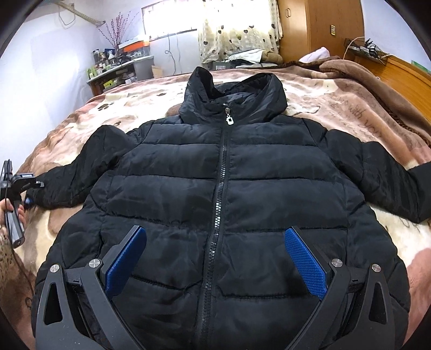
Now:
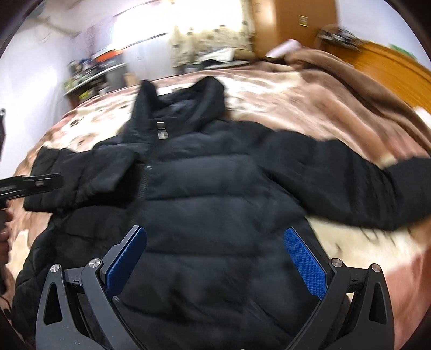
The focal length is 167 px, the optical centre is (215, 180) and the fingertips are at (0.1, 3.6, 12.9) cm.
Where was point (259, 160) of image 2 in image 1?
[328, 153]
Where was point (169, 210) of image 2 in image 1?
[261, 190]
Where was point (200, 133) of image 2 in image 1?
[271, 123]
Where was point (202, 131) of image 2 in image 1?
[272, 122]
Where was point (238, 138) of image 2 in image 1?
[306, 132]
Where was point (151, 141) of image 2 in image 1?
[219, 125]
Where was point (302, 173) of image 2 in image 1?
[361, 166]
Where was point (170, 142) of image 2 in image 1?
[241, 127]
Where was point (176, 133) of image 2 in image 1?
[244, 121]
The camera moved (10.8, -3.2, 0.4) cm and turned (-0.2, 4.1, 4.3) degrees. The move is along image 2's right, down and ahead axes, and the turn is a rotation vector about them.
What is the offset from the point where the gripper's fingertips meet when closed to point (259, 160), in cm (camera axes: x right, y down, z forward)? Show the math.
In image 1: (328, 153)
Lens distortion: too large to triangulate
Depth by eye ≈ 24.8 cm
Right of the camera ≈ 6.9 cm
Down from the camera ≈ -3.1 cm
From the fingertips = (right, down, depth) − fingertips = (6.9, -3.1, 24.8) − (0.1, 3.6, 12.9) = (6.8, -6.7, 11.9) cm
Is that point where the fingertips would close? no
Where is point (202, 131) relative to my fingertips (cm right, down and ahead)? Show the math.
In image 1: (272, 122)
Lens distortion: too large to triangulate
Depth by eye ≈ 32.3 cm
Right of the camera ≈ -2.5 cm
Down from the camera ≈ -9.8 cm
From the fingertips = (right, down, depth) − fingertips = (-2.5, -9.8, 32.3) − (0.1, 3.6, 12.9) = (-2.6, -13.4, 19.4) cm
Is that point where the fingertips would close? no
